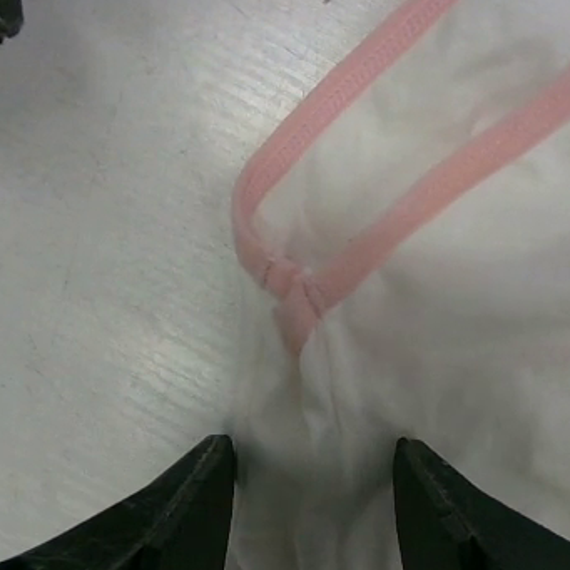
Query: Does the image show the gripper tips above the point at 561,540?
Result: Yes.
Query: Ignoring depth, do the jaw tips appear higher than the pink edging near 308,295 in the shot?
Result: No.
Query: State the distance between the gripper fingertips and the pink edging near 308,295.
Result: Approx. 1.3 inches.
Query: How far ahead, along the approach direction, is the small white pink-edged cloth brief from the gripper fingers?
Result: Approx. 1.1 inches.
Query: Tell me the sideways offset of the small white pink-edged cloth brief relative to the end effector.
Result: Right: 2.1 inches.
